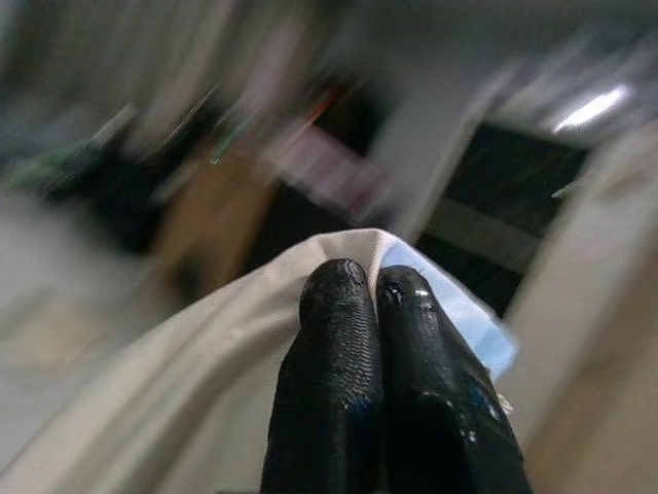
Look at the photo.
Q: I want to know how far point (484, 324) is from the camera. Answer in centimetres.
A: approximately 11.3cm
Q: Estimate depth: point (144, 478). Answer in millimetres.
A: approximately 98mm
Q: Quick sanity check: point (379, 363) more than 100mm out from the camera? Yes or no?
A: no
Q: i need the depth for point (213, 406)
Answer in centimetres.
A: approximately 10.0cm
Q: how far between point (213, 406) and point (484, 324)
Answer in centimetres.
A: approximately 7.3cm
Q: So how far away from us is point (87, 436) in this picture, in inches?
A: approximately 4.3in
